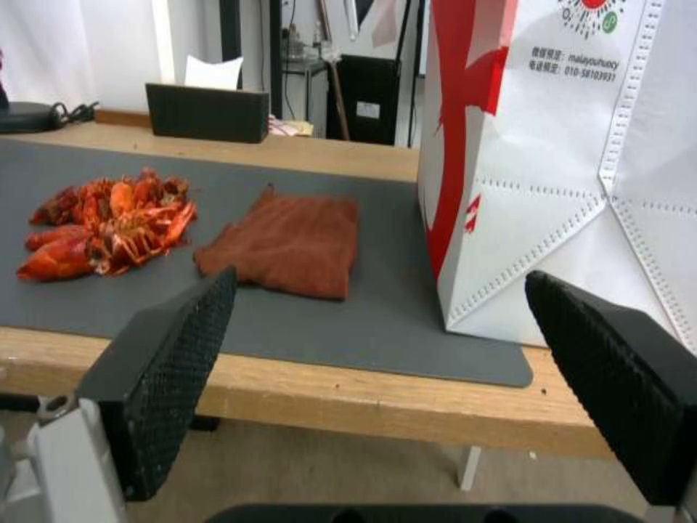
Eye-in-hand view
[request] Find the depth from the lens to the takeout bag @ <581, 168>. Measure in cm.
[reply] The takeout bag @ <581, 168> sits about 24 centimeters away.
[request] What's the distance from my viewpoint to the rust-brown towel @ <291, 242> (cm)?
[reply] About 37 centimeters.
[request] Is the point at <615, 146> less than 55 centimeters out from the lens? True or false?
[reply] true
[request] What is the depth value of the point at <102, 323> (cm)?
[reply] 27 centimeters or so.
